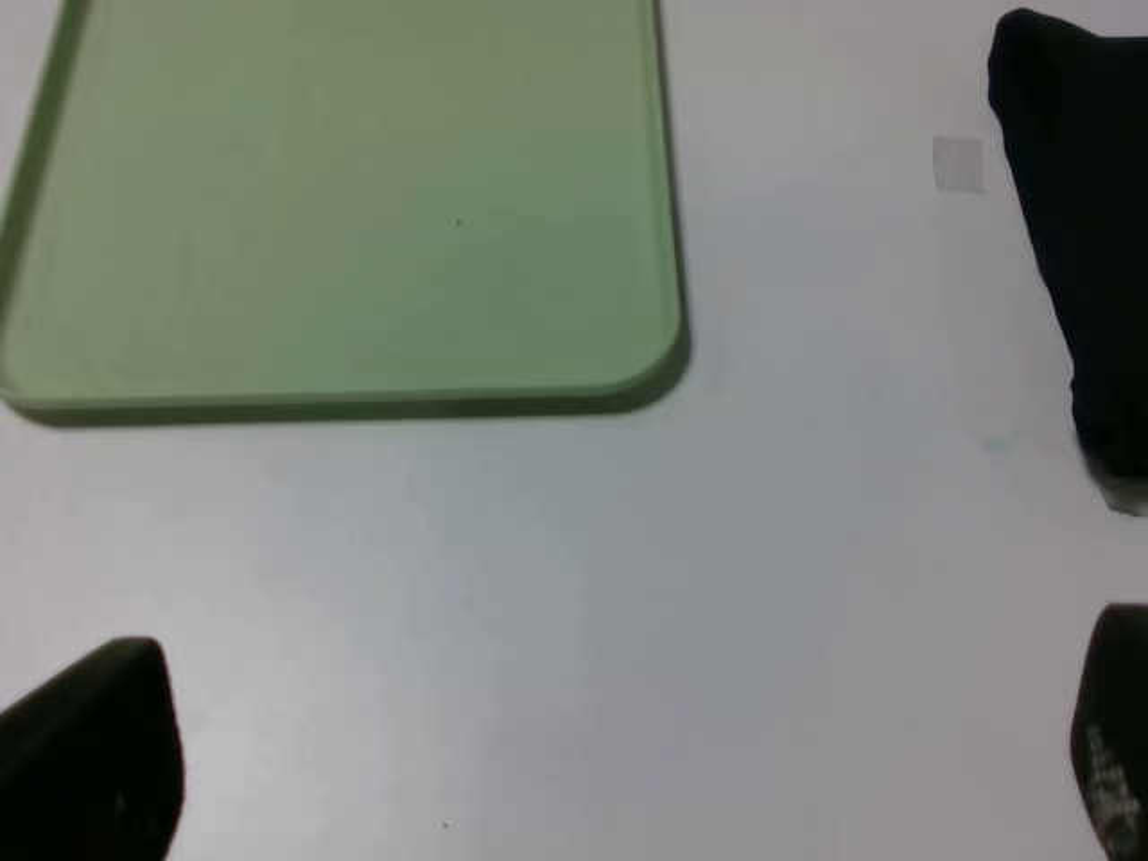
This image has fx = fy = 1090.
1. What's the grasp width for the tape marker in cm? A rough figure will do. Don't use digits.
two centimetres
